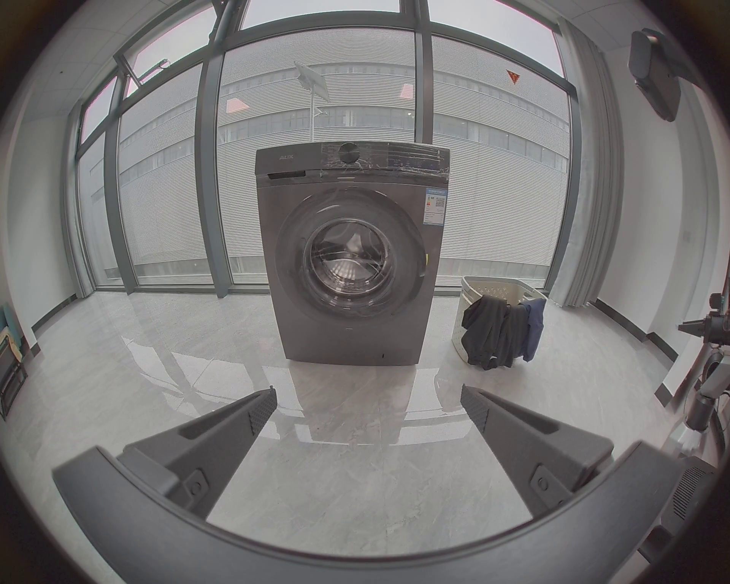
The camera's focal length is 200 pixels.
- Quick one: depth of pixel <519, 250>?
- Approximately 141.5cm.
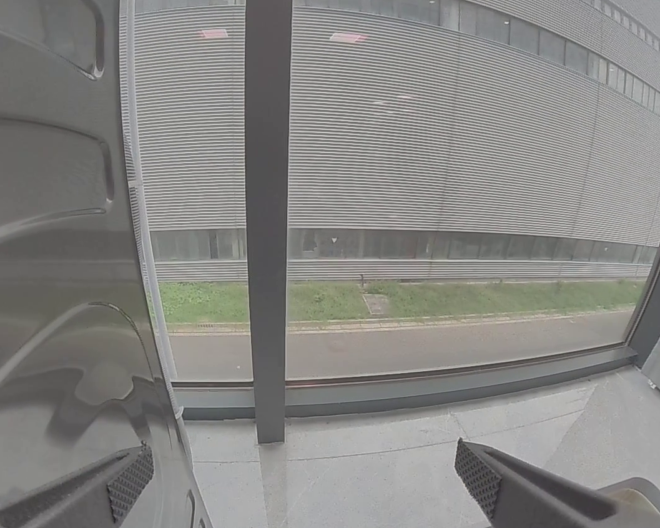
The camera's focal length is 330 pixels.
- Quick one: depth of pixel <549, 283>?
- Approximately 89.1cm.
